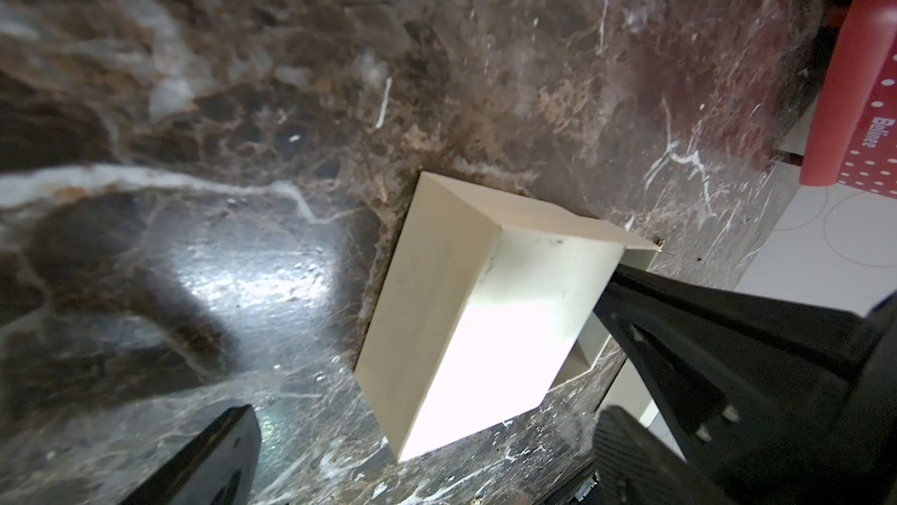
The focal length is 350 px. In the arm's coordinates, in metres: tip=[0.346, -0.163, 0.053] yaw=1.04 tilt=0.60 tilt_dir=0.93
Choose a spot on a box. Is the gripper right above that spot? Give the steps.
Box: at (488, 329)
Going straight down, the gripper lands at: (400, 391)
Gap right in the picture ≈ 0.026 m
Gap up in the picture ≈ 0.017 m
Picture right, in the arm's axes = (cos(yaw), sin(yaw)) = (cos(1.04), sin(1.04)) = (0.506, 0.862)
Picture up, in the arm's axes = (-sin(yaw), cos(yaw)) = (-0.862, 0.506)
Move = gap right · picture right + gap up · picture up = 0.026 · (0.506, 0.862) + 0.017 · (-0.862, 0.506) = (-0.001, 0.031) m
New position = tip + move = (0.346, -0.163) + (-0.001, 0.031) = (0.345, -0.132) m
Length of the move = √((-0.001)² + 0.031²) = 0.031 m
Lined up (within 0.02 m)? 0.031 ≥ 0.02, so no
